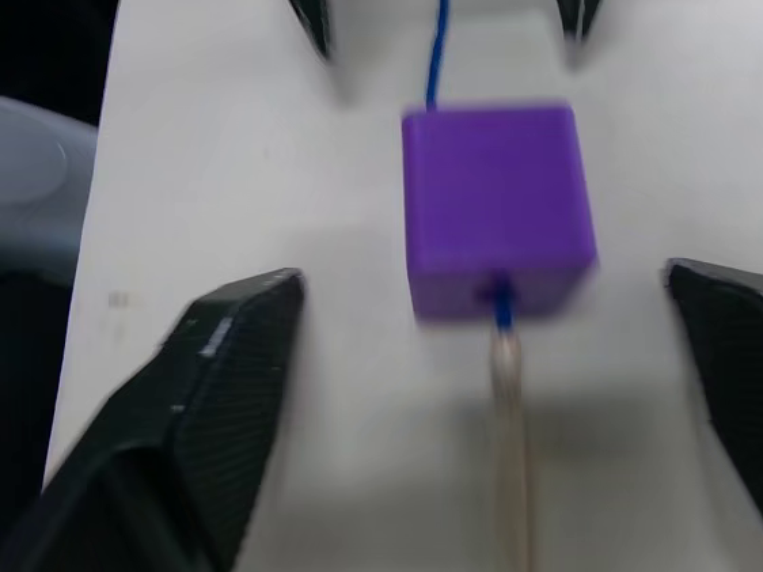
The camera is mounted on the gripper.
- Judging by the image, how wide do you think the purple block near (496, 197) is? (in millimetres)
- Approximately 29 millimetres.
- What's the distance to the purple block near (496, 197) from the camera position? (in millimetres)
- Approximately 84 millimetres.
